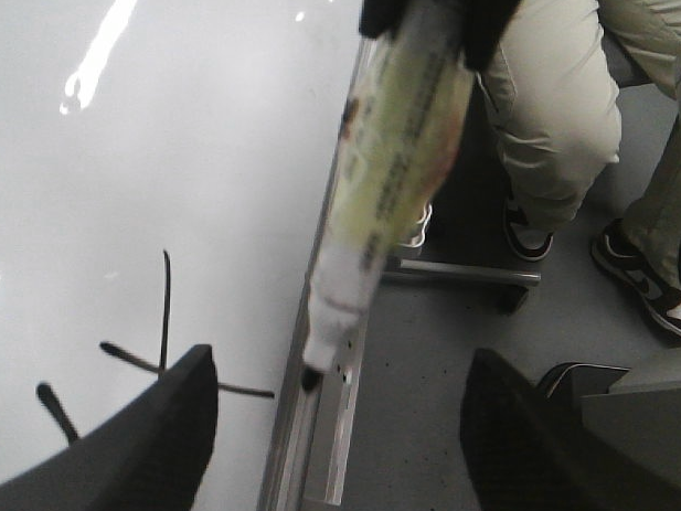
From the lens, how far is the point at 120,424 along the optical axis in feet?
0.27

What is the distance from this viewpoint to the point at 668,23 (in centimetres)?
70.1

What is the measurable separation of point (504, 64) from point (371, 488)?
2.443ft

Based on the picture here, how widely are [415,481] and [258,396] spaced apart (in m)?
0.84

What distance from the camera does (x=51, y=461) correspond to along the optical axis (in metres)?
0.07

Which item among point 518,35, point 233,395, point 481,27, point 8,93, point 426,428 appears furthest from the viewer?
point 426,428

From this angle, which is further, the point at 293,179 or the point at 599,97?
the point at 599,97

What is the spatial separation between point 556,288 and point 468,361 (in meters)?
0.24

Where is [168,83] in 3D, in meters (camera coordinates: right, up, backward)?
(-0.078, 0.078, -0.246)

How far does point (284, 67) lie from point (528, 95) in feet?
1.65

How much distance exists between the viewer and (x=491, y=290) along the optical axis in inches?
44.82

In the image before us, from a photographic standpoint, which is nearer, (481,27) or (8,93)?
(481,27)

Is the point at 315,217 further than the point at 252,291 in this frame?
Yes

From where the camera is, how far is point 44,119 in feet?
0.68

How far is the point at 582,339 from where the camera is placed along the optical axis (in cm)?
107.9

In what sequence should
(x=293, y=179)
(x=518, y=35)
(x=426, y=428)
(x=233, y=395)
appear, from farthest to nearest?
(x=426, y=428) → (x=518, y=35) → (x=293, y=179) → (x=233, y=395)

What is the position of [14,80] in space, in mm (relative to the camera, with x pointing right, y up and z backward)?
(-121, 65, -201)

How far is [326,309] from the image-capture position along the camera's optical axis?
0.417 ft

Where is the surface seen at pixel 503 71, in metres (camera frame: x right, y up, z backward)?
(0.212, 0.239, -0.699)

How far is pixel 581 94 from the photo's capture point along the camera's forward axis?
2.317 feet

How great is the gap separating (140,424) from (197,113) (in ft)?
0.65

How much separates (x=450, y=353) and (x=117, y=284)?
0.94m

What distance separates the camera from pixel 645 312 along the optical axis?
1088 mm
